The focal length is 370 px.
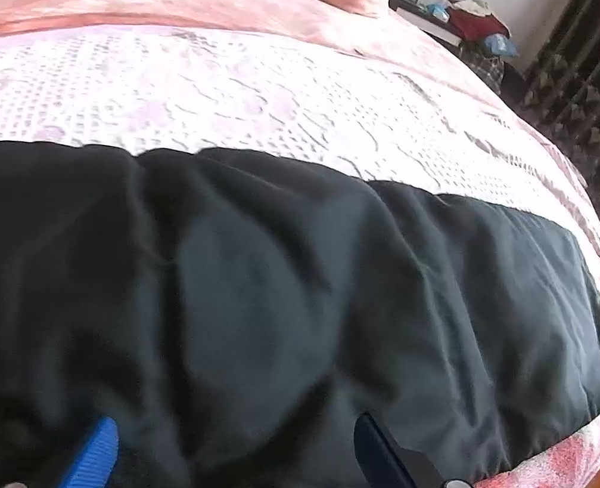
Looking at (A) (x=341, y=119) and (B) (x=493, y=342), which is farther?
(A) (x=341, y=119)

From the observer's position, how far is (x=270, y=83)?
347mm

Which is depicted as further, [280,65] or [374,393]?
[280,65]

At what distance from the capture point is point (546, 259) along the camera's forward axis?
11.95 inches

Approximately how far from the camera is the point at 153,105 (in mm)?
266

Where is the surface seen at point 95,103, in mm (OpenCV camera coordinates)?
(-156, -123, 249)

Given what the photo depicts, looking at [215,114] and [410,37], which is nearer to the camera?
[215,114]

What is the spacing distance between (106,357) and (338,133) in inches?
10.65

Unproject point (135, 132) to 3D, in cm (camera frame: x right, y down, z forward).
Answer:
(-11.4, -8.6, 24.0)

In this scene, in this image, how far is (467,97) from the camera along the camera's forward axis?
607 millimetres

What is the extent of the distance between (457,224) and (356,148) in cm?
11.0

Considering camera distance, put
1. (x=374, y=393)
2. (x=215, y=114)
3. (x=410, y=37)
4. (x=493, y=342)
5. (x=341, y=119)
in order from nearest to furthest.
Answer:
1. (x=374, y=393)
2. (x=493, y=342)
3. (x=215, y=114)
4. (x=341, y=119)
5. (x=410, y=37)

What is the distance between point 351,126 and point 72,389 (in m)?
0.313

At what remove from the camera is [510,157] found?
1.613 feet

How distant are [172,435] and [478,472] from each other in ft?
0.537

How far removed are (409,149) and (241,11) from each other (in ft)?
1.264

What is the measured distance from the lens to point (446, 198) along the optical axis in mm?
278

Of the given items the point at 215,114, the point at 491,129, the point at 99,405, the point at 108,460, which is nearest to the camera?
the point at 108,460

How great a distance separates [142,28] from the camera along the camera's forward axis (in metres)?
0.372

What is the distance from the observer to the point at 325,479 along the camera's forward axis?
0.128m

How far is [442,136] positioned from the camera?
415 millimetres

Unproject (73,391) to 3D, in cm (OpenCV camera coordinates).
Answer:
(-8.3, 5.2, 10.8)

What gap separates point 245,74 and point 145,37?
13.6 centimetres
